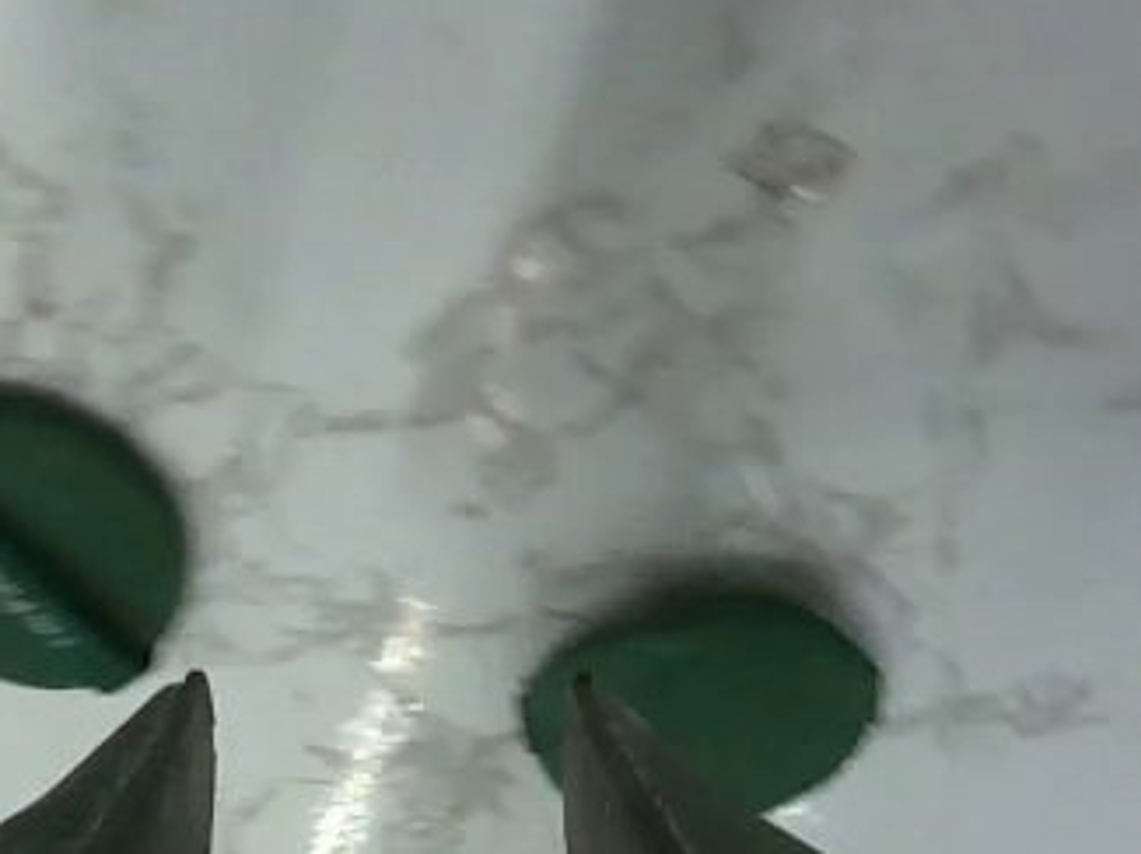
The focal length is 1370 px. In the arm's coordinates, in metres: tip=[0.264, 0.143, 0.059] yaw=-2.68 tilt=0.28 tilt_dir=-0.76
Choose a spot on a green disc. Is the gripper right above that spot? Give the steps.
Green disc: pixel (8, 523)
Where the gripper would land: (423, 471)
Error right in the picture: about -0.058 m
Error up in the picture: about -0.007 m
Picture right, in the arm's axes = (cos(yaw), sin(yaw)) = (cos(-2.68), sin(-2.68)) = (-0.895, -0.445)
Picture up, in the arm's axes = (-sin(yaw), cos(yaw)) = (0.445, -0.895)
Move = error right * picture right + error up * picture up = -0.058 * (-0.895, -0.445) + (-0.007) * (0.445, -0.895) = (0.049, 0.032) m
New position = tip + move = (0.264, 0.143) + (0.049, 0.032) = (0.313, 0.175) m
Distance to move = sqrt(0.049^2 + 0.032^2) = 0.059 m
Lined up (within 0.02 m)? 0.059 >= 0.02, so no
